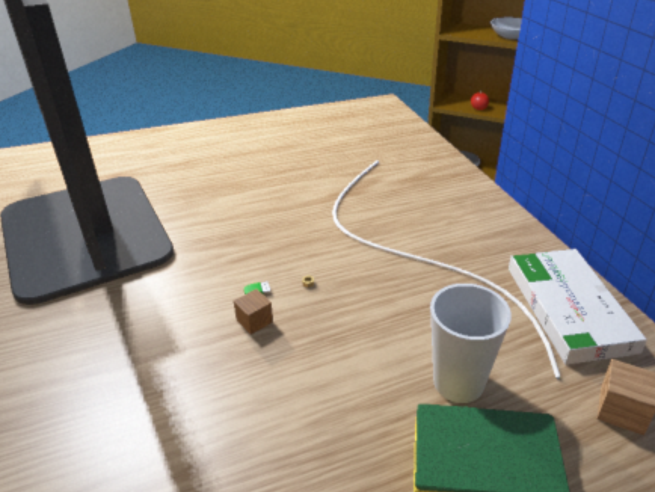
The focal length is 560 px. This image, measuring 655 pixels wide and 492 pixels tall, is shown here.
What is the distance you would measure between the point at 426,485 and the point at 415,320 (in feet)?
0.663

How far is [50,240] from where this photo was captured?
2.323 ft

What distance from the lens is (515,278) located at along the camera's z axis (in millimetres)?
636

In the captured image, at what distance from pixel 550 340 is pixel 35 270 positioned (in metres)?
0.563

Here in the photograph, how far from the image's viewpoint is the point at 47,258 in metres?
0.680

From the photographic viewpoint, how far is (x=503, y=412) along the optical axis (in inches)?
18.20

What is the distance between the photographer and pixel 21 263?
67.5 centimetres

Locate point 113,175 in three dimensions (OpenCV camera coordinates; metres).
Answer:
(-0.309, -0.103, 0.849)

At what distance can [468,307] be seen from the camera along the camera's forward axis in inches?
20.01

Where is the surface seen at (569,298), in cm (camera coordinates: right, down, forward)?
(25.7, 5.5, 58.2)

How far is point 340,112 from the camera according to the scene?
1.020 m

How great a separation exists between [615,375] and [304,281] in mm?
327

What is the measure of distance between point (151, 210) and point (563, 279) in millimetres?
517

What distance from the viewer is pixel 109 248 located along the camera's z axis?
693 millimetres

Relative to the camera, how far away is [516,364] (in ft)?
1.778

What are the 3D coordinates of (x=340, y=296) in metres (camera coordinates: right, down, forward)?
(0.015, 0.055, 0.628)
